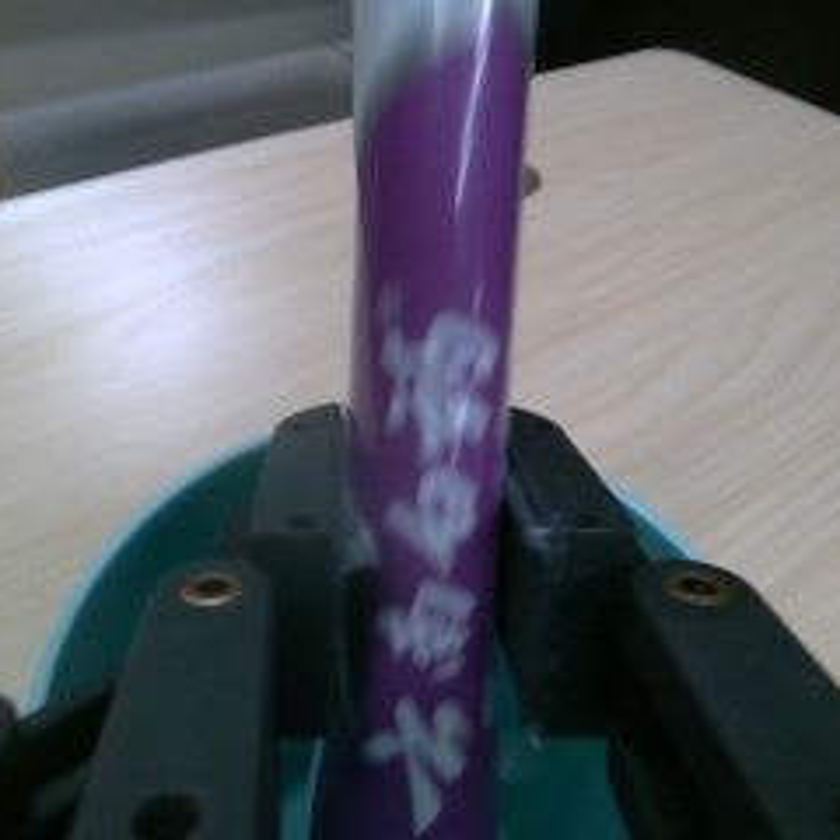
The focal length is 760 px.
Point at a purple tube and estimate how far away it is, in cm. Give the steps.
Location: (439, 456)
Endpoints: (352, 415), (506, 423)
Span in pixels = √((506 − 352)² + (423 − 415)²) = 154 px
Physical span ≈ 1.7 cm
Distance from the camera = focal length × physical span / span in pixels = 760 × 1.7 / 154 = 8.4 cm
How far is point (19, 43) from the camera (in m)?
1.194
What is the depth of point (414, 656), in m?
0.083
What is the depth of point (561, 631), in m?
0.078
